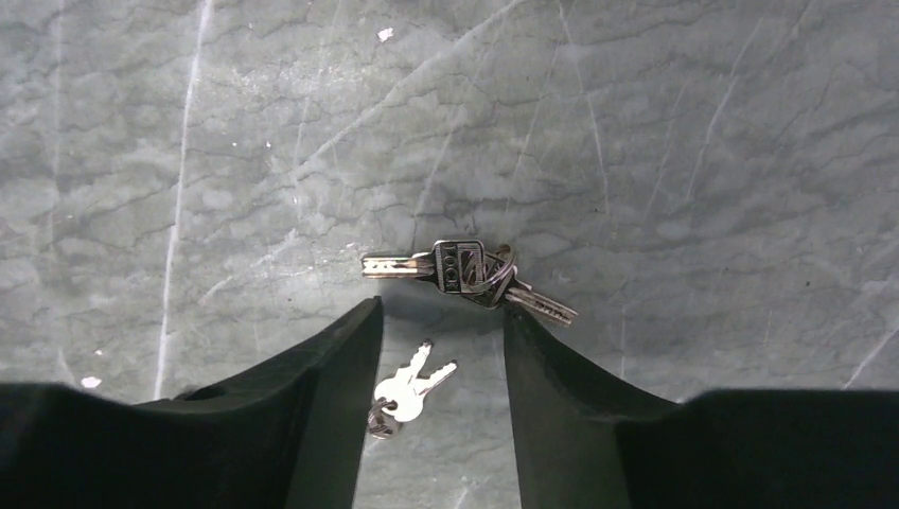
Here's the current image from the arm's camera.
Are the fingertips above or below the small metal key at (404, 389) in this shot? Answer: above
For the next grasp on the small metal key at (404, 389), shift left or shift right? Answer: left
